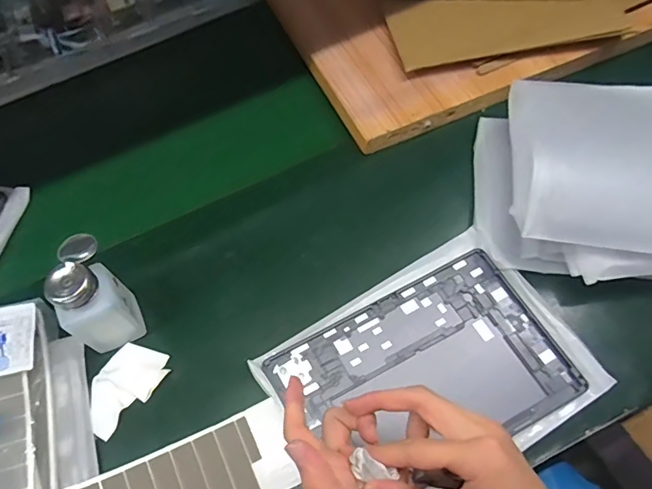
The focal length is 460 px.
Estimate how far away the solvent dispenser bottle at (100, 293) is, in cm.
43.7
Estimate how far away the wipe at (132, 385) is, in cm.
45.3
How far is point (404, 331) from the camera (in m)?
0.439
